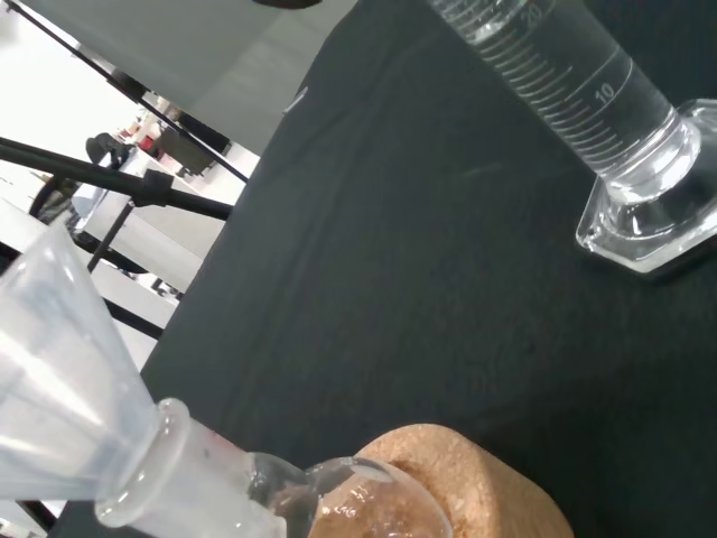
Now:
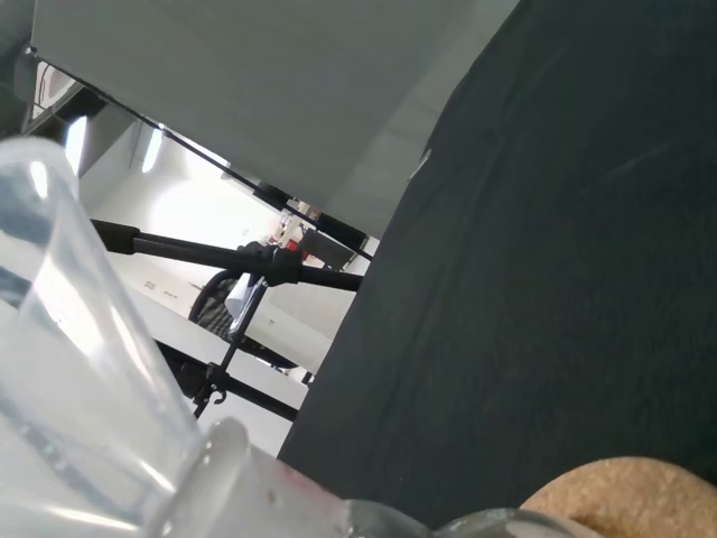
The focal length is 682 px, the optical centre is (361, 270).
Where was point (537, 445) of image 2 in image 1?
[376, 394]
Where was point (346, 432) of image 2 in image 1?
[212, 360]
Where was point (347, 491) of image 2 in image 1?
[212, 414]
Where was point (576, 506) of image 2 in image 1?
[397, 453]
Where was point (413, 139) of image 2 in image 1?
[287, 55]
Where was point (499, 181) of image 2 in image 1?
[368, 148]
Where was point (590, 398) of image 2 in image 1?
[419, 363]
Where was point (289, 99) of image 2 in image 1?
out of view
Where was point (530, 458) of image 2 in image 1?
[370, 404]
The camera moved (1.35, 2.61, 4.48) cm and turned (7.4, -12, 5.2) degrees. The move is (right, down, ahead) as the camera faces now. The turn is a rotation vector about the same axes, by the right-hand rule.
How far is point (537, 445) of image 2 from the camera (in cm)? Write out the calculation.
Same point in image 1: (376, 394)
Lens distortion: small
Corrected for the turn = (376, 394) rotated by (-7.4, 12, -5.2) degrees = (541, 484)
Shift in y = 484 − 445 = 39 px
Pixels from centre = 484 − 270 = 214 px
Depth = (focal length × move down − pixels from centre × move ahead) / shift = (682 × 2.61 − 214 × 4.48) / 39 = (1780.02 − 958.72) / 39 = 821.3 / 39 = 21.1 cm
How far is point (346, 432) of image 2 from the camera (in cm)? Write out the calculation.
Same point in image 1: (212, 360)
Lens distortion: small
Corrected for the turn = (212, 360) rotated by (-7.4, 12, -5.2) degrees = (368, 456)
Shift in y = 456 − 432 = 24 px
Pixels from centre = 456 − 270 = 186 px
Depth = (focal length × move down − pixels from centre × move ahead) / shift = (682 × 2.61 − 186 × 4.48) / 24 = (1780.02 − 833.28) / 24 = 946.74 / 24 = 39.4 cm
